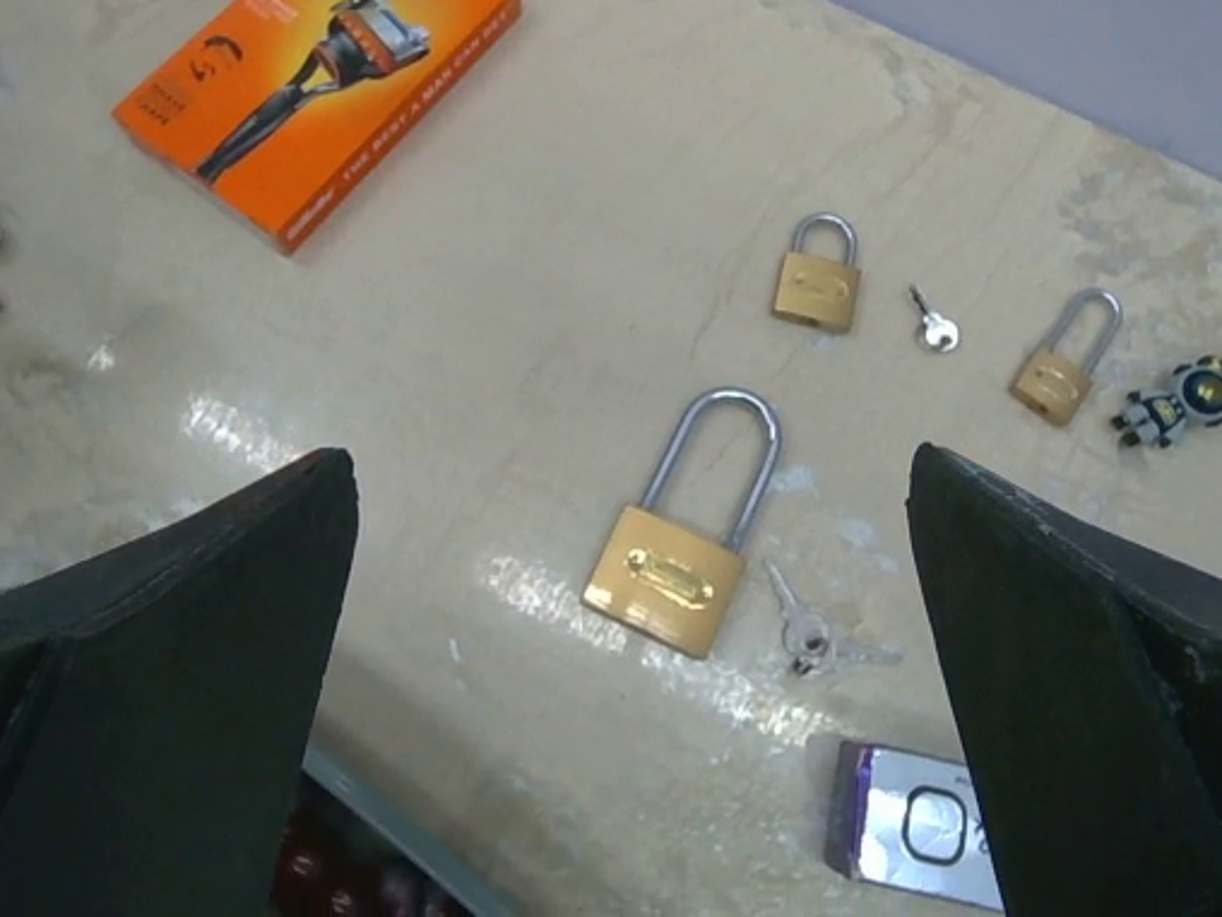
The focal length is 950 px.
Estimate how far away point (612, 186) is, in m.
0.459
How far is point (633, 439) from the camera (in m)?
0.421
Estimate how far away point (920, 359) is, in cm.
44.4
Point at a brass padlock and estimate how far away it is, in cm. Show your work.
Position in the image: (1050, 386)
Edges: (1044, 335), (1094, 365)
Apparent size = sqrt((1094 - 1044)^2 + (365 - 335)^2) = 58 px
Actual size ≈ 2.7 cm
Depth = focal length * actual size / apparent size = 950 * 2.7 / 58 = 44.2 cm
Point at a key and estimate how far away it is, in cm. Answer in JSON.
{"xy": [939, 333], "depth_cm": 44.6}
